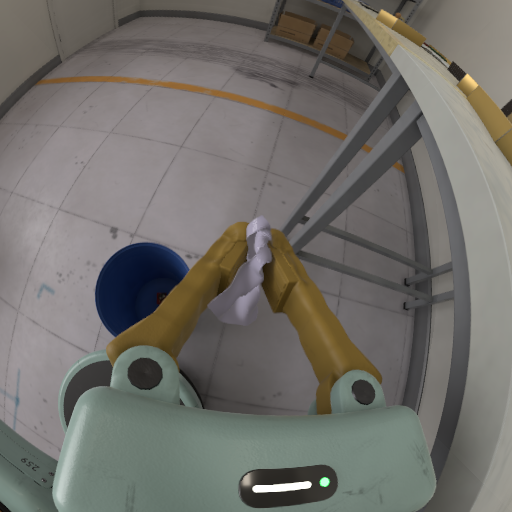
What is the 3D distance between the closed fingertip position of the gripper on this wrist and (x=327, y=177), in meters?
0.447

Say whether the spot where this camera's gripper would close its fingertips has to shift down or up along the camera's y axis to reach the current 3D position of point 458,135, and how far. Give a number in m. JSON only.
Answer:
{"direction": "up", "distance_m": 0.071}

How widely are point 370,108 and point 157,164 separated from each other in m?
0.843

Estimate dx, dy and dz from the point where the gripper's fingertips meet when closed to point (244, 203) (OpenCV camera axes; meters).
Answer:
(-0.044, -0.201, 0.769)

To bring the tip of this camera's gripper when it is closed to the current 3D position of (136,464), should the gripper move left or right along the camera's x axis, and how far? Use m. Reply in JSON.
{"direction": "left", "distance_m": 0.018}

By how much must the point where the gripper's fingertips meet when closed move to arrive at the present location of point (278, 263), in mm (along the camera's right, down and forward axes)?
(12, 9, -28)

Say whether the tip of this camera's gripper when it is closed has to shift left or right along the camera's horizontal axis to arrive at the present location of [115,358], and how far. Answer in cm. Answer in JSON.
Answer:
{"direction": "left", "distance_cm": 3.8}

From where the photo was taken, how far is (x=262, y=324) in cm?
77.0

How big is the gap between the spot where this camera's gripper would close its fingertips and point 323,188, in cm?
47.5

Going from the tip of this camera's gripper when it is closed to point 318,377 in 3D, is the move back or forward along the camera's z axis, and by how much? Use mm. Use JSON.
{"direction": "back", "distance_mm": 55}

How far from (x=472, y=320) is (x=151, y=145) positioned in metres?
1.142

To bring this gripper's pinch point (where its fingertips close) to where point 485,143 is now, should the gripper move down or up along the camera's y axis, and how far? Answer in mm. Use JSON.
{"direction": "up", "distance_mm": 88}

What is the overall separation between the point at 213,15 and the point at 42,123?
217.3cm

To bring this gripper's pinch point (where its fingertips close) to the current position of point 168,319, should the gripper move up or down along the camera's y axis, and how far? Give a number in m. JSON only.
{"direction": "down", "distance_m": 0.026}

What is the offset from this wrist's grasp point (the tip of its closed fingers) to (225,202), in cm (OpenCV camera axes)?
(-11.7, -20.2, 75.2)

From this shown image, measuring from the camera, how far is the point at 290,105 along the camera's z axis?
1204 millimetres

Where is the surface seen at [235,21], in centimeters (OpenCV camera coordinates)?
(-22.5, -257.9, 162.9)

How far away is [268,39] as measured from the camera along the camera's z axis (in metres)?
1.602

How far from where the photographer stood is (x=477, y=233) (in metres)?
0.079

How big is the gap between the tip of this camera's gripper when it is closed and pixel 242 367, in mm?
686
